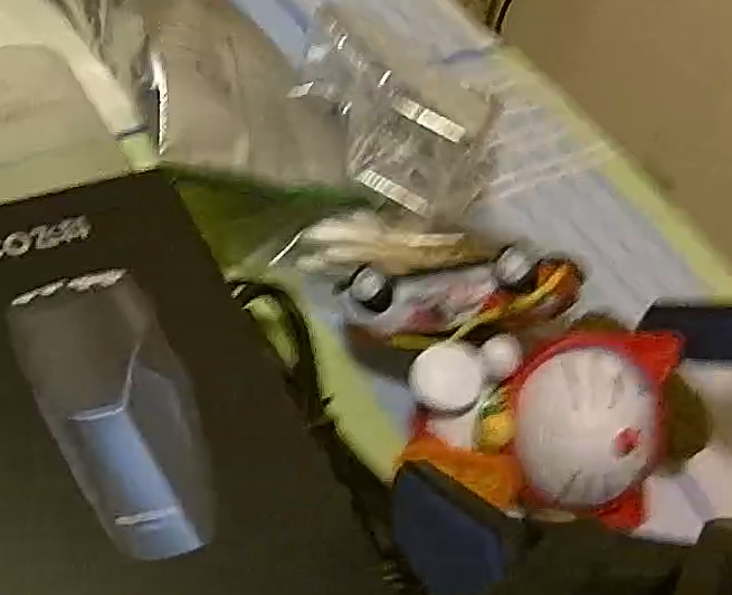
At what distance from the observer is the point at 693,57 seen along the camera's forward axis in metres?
0.79

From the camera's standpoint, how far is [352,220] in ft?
0.81

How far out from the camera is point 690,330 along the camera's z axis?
21.4 cm

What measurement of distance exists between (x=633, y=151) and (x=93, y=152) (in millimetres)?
764

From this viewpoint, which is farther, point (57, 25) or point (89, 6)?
point (57, 25)

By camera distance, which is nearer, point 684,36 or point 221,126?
point 221,126

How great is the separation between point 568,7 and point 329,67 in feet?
2.44

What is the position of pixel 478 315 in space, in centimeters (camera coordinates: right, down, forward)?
(3.0, 0.5, 21.6)

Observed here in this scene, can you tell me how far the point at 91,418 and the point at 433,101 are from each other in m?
0.15

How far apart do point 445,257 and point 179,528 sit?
128 millimetres

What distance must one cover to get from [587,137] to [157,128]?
198 millimetres

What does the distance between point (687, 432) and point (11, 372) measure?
0.585 feet

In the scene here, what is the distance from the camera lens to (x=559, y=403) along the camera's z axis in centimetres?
19.8

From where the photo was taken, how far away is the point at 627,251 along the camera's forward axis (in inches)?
11.92

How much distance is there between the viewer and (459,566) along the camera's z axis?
0.12 m

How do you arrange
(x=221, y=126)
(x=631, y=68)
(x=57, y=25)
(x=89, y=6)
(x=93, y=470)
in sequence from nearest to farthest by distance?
(x=93, y=470)
(x=221, y=126)
(x=89, y=6)
(x=57, y=25)
(x=631, y=68)

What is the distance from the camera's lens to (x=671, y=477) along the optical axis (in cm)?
24.4

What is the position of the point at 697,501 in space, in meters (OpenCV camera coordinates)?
(0.106, 0.062, 0.240)

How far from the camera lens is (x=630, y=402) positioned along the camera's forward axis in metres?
0.20

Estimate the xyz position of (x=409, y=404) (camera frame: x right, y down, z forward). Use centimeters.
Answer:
(1.3, 3.0, 23.7)

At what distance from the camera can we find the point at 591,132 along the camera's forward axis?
1.129ft

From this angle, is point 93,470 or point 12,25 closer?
point 93,470

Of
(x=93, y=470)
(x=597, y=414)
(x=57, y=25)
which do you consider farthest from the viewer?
(x=57, y=25)
